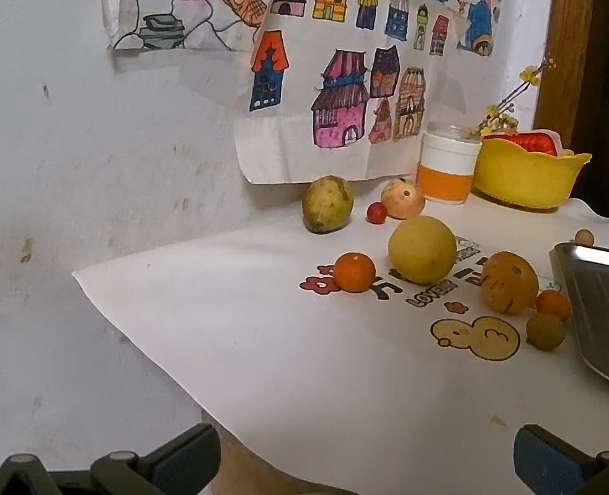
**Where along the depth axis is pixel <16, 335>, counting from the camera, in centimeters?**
32.5 centimeters

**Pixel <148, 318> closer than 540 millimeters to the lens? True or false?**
true

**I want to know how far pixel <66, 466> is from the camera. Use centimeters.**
38.2 centimeters

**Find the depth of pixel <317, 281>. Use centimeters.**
36.5 centimeters

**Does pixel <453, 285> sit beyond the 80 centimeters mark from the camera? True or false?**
false

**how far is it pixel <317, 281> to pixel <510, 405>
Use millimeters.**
182 millimeters

